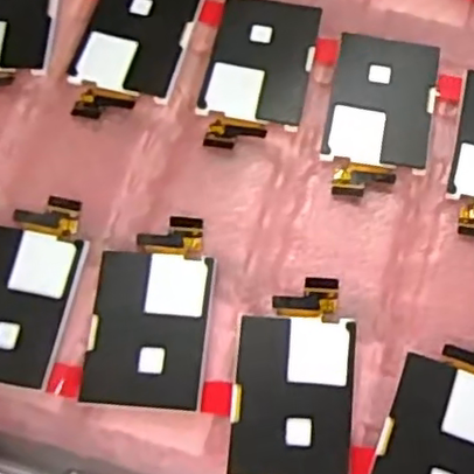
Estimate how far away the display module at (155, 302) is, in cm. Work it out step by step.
Edge pixels: (172, 216), (149, 408)
Actual size ≈ 5.8 cm
Size in pixels = √((172 - 149)² + (408 - 216)²) = 193 px
Focal length ≈ 740 px
Depth = focal length · actual size / size in pixels = 740 · 5.8 / 193 = 22.2 cm
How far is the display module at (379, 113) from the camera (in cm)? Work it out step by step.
Edge pixels: (385, 38), (359, 193)
Actual size ≈ 5.3 cm
Size in pixels = √((385 - 359)² + (193 - 38)²) = 157 px
Depth = focal length · actual size / size in pixels = 740 · 5.3 / 157 = 25.0 cm
